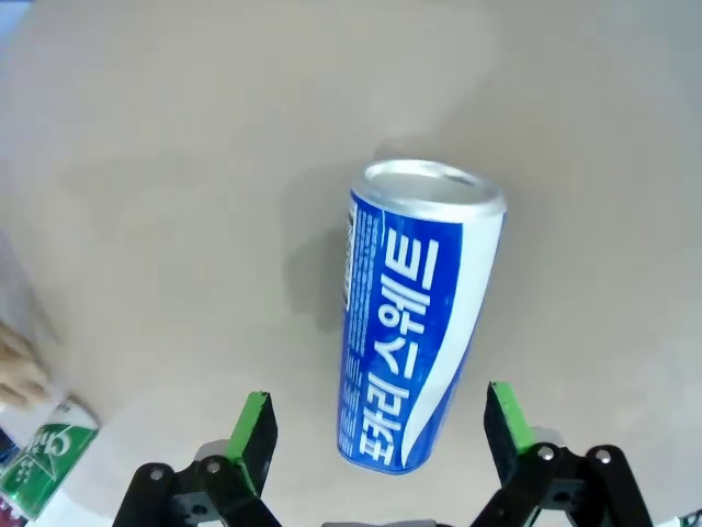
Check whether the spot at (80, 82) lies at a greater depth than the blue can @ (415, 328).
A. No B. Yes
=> B
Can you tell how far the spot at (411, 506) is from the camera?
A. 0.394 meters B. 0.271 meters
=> B
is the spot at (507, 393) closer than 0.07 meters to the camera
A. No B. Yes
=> A
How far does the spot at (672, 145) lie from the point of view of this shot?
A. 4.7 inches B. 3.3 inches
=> A
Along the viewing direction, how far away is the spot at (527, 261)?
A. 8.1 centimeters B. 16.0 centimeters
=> B
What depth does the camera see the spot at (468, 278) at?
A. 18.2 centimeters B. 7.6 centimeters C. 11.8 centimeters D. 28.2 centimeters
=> C
